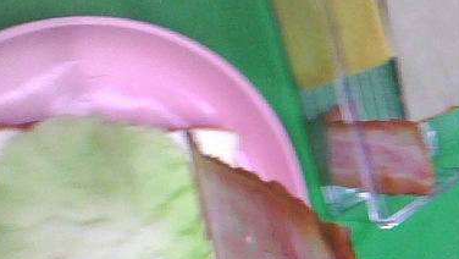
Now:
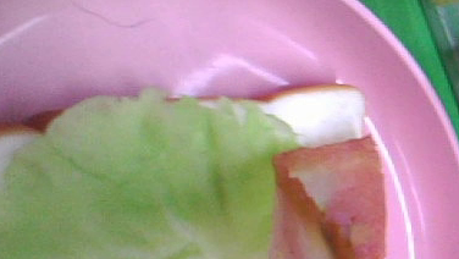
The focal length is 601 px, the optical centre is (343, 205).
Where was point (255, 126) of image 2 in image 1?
[160, 145]
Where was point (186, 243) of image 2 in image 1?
[101, 212]
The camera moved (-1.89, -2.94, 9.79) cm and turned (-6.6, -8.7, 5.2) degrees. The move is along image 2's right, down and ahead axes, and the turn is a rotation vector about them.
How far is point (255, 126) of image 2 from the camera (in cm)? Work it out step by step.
Match in image 1: (160, 145)
Lens distortion: small
With the camera's turn undone = (160, 145) rotated by (6.6, 8.7, -5.2) degrees = (246, 90)
Parallax in y = 90 - 126 = -36 px
Pixels from centre = 90 - 205 = -115 px
Depth = (focal length * move down - pixels from centre * move ahead) / parallax = (601 * (-2.94) - (-115) * 9.79) / (-36) = (-1766.94 - (-1125.85)) / (-36) = -641.09 / (-36) = 17.8 cm
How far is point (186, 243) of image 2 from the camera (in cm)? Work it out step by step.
Match in image 1: (101, 212)
Lens distortion: small
With the camera's turn undone = (101, 212) rotated by (6.6, 8.7, -5.2) degrees = (200, 161)
Parallax in y = 161 - 243 = -82 px
Pixels from centre = 161 - 205 = -44 px
Depth = (focal length * move down - pixels from centre * move ahead) / parallax = (601 * (-2.94) - (-44) * 9.79) / (-82) = (-1766.94 - (-430.76)) / (-82) = -1336.18 / (-82) = 16.3 cm
